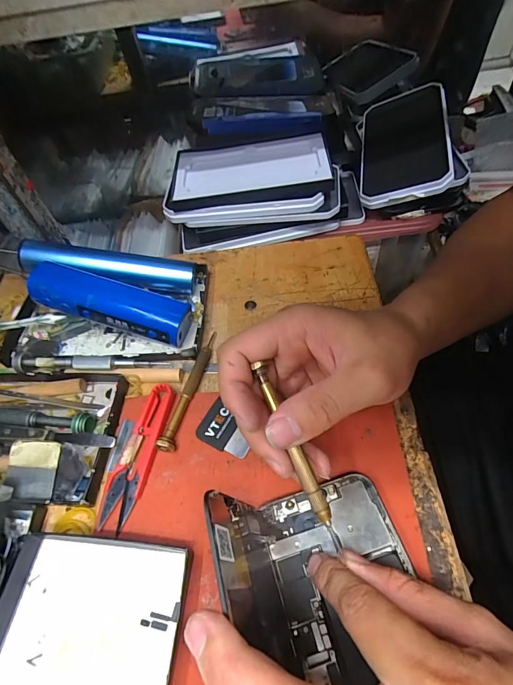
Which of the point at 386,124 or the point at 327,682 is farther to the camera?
the point at 386,124

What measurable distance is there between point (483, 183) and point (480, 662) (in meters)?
0.597

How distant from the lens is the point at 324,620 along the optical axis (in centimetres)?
19.4

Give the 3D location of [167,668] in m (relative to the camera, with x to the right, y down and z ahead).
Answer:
(-0.046, 0.170, 0.191)

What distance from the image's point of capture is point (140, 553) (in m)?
0.223

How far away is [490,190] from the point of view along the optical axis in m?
0.539

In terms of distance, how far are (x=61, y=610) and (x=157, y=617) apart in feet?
0.188

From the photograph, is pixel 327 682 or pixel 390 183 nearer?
pixel 327 682

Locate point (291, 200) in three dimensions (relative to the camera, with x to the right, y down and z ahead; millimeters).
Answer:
(36, -146, 377)

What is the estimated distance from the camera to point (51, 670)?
197 mm

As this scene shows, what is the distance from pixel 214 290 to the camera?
0.358m

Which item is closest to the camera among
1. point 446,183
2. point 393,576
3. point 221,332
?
point 393,576

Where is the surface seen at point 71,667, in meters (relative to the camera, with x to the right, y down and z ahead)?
(-0.100, 0.174, 0.197)

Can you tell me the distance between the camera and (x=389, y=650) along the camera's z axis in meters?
0.140

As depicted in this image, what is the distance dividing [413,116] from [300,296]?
0.279 meters

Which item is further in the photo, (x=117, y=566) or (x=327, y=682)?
(x=117, y=566)

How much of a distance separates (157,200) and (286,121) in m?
0.254

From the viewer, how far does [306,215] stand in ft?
1.257

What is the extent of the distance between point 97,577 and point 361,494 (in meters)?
0.166

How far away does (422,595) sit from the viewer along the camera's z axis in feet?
0.561

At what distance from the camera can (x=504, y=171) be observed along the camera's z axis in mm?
525

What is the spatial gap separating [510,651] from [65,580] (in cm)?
22.9

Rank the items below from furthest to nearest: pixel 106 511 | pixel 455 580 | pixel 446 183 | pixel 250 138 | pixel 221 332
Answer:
pixel 250 138 > pixel 446 183 > pixel 221 332 > pixel 106 511 > pixel 455 580
